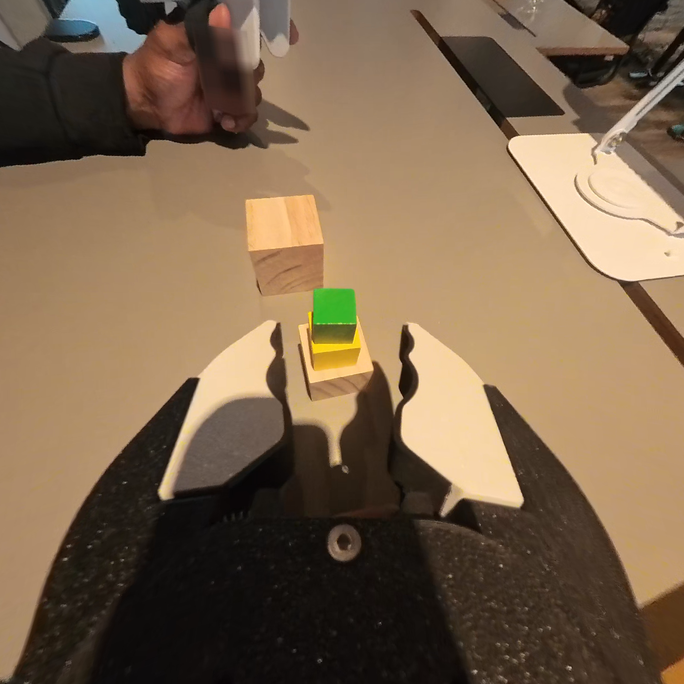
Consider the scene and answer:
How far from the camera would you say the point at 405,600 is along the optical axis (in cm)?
4.2

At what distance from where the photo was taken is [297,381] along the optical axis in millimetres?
203

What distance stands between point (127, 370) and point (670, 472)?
1.215 ft

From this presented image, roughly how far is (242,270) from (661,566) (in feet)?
1.106

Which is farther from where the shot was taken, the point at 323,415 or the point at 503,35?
the point at 503,35

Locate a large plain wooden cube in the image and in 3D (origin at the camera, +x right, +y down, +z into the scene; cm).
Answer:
(284, 244), at (-3.9, -6.6, 19.3)

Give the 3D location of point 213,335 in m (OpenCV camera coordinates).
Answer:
(-0.096, -0.005, 0.215)

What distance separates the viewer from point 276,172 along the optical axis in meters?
0.305

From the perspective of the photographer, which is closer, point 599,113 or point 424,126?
point 424,126

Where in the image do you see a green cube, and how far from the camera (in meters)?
(334, 314), 0.132 meters

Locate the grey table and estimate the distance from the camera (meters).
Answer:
[111, 296], 0.225 meters

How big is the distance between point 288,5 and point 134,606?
38.0 centimetres

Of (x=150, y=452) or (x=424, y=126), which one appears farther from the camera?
(x=424, y=126)

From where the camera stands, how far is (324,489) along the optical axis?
17.3 centimetres

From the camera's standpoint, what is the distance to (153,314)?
0.721ft

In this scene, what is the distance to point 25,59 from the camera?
0.252m

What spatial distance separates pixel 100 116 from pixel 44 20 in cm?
326.9

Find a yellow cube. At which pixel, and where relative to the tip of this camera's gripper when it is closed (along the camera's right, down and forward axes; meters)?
[335,355], offset (-0.003, 0.018, 0.007)

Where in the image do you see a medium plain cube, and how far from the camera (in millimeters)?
(338, 379), 168 millimeters

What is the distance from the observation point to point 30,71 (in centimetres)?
25.2

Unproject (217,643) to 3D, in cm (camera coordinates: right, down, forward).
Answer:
(-1.7, 4.0, 3.8)

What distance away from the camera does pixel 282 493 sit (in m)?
0.170
